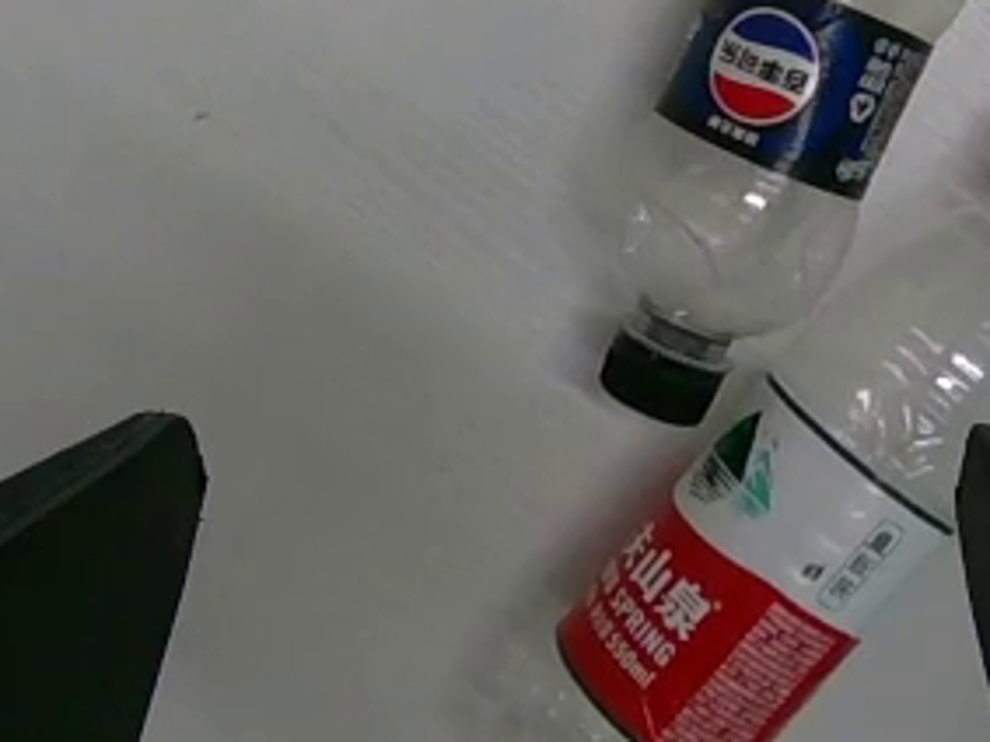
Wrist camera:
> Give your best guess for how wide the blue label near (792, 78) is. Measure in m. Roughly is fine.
roughly 0.05 meters
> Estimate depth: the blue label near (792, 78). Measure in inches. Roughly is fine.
Its depth is about 12 inches.
